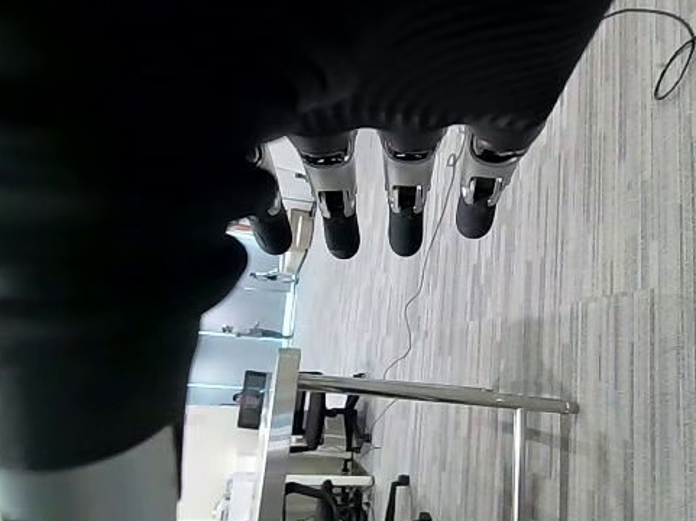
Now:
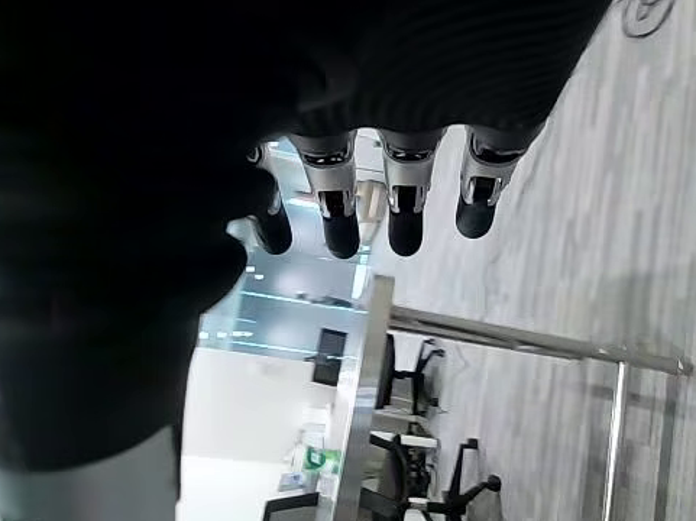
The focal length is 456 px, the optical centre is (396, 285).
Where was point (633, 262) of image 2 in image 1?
[527, 308]
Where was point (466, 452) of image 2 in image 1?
[398, 489]
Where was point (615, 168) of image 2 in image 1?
[508, 220]
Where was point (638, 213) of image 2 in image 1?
[529, 263]
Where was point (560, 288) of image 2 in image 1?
[471, 329]
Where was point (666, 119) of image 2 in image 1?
[545, 181]
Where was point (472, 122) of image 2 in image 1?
on the gripper
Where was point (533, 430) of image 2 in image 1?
[455, 467]
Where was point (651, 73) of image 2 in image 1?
hidden
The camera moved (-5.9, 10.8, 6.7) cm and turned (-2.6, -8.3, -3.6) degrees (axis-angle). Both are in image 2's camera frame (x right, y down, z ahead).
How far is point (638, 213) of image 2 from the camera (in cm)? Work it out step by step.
Match in image 1: (529, 263)
Lens distortion: small
Without the rotation = (529, 263) rotated by (2.6, 8.3, 3.6) degrees = (607, 251)
Disparity in y = 251 - 213 = 38 px
Pixels from centre = 251 - 285 = -34 px
Depth = (focal length × move down - pixels from centre × move ahead) / disparity = (456 × 10.8 - (-34) × 6.7) / 38 = (4924.8 - (-227.8)) / 38 = 5152.6 / 38 = 135.6 cm
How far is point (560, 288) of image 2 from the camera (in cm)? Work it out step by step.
Match in image 1: (471, 329)
Lens distortion: small
Without the rotation = (471, 329) rotated by (2.6, 8.3, 3.6) degrees = (538, 316)
Disparity in y = 316 - 288 = 28 px
Pixels from centre = 316 - 285 = 31 px
Depth = (focal length × move down - pixels from centre × move ahead) / disparity = (456 × 10.8 - 31 × 6.7) / 28 = (4924.8 - 207.7) / 28 = 4717.1 / 28 = 168.5 cm
